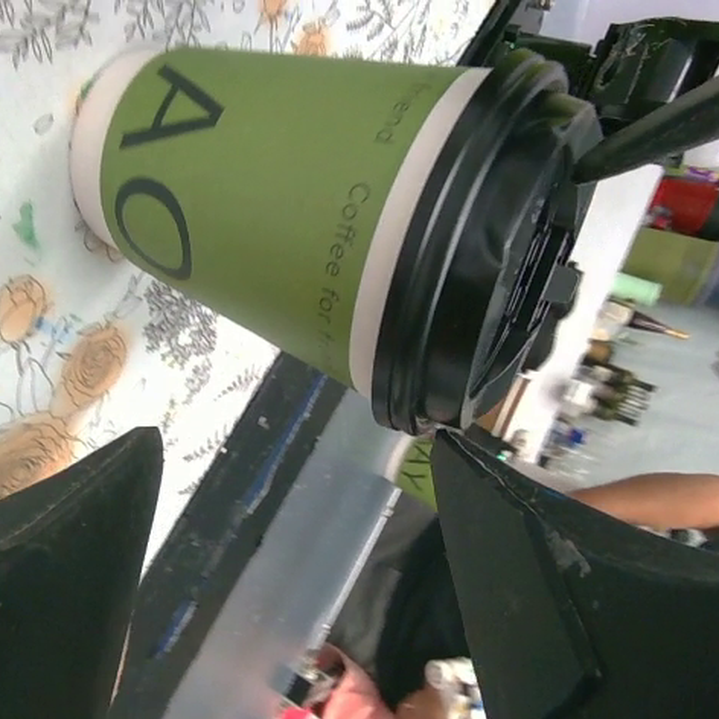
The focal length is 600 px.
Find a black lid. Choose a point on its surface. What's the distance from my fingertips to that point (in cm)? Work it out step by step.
Where the fingertips would meet: at (294, 443), depth ≈ 14.9 cm
Black lid: at (480, 274), depth ≈ 10.8 cm
Forward = object depth - fingertip depth = 10.8 - 14.9 = -4.1 cm
Right of the fingertips ≈ 3.4 cm
Down from the fingertips ≈ -3.5 cm
Total distance = √(forward² + right² + down²) = √((-4.1)² + 3.4² + (-3.5)²) = 6.4 cm
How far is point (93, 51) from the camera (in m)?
0.154
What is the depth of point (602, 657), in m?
0.068
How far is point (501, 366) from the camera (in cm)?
14.1
